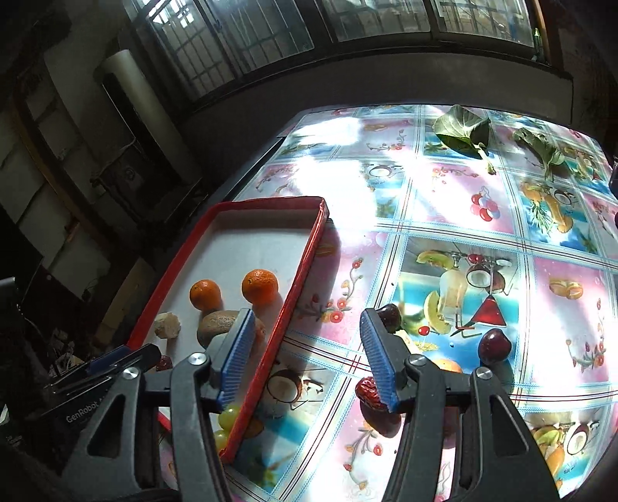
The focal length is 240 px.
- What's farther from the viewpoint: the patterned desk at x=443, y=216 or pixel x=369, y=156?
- Comparing pixel x=369, y=156 and the patterned desk at x=443, y=216, the more distant object is pixel x=369, y=156.
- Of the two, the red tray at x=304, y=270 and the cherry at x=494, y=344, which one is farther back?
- Between the red tray at x=304, y=270 and the cherry at x=494, y=344, the more distant from the lens is the red tray.
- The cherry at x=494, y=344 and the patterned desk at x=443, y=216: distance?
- The direct distance between the cherry at x=494, y=344 and the patterned desk at x=443, y=216 works out to 15.1 cm.
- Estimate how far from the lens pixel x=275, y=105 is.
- Along the camera's viewing axis, pixel x=275, y=105 is 124.2 cm out.
